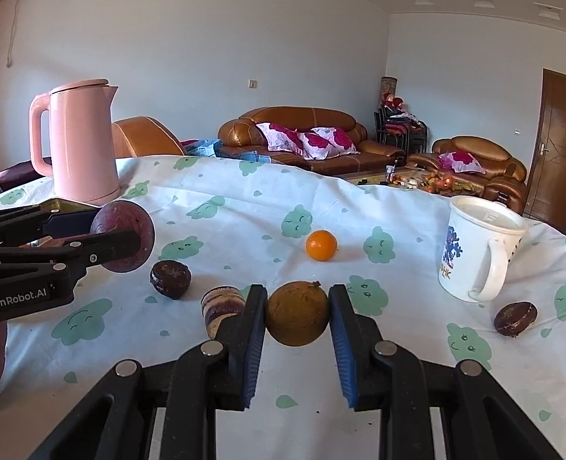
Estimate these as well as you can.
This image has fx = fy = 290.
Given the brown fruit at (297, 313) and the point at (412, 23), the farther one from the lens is the point at (412, 23).
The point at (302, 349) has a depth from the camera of 0.7 ft.
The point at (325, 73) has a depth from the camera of 11.0 ft.
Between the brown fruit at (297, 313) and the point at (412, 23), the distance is 16.8 ft.
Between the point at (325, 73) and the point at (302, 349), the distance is 12.6 ft.
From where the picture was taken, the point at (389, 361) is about 0.2 ft away.
